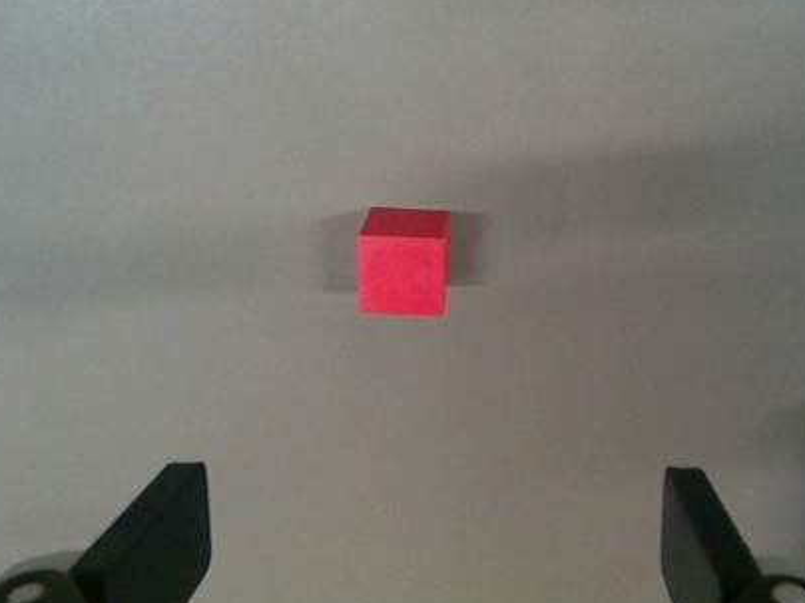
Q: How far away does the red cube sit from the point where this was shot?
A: Approximately 11.4 inches.
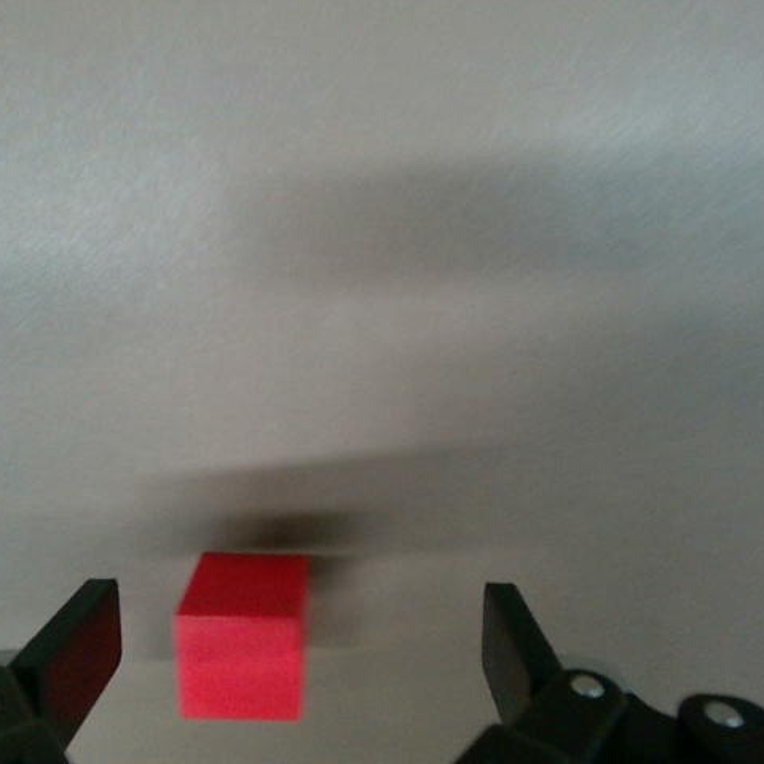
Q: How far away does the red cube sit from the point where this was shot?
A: Approximately 5.9 inches.
